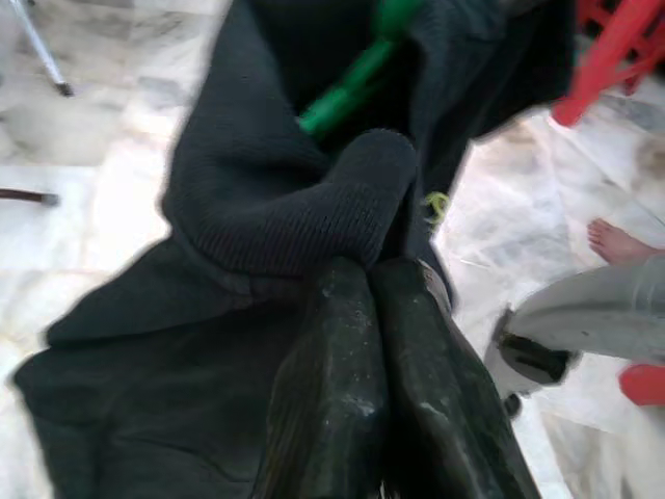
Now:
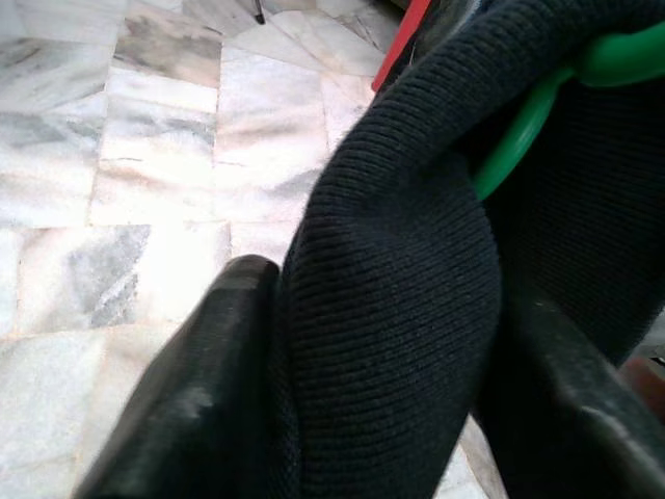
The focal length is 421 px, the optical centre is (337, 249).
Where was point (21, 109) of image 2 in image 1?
[162, 74]
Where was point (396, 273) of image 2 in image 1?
moved
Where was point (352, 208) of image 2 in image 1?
moved
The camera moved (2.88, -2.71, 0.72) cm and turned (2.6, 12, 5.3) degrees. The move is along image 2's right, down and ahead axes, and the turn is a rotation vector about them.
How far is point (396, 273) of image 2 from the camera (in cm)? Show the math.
Match in image 1: it moved, so can't triangulate
Depth ≈ 6.1 cm
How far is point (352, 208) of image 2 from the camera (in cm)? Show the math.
Match in image 1: it moved, so can't triangulate
Depth ≈ 6.1 cm
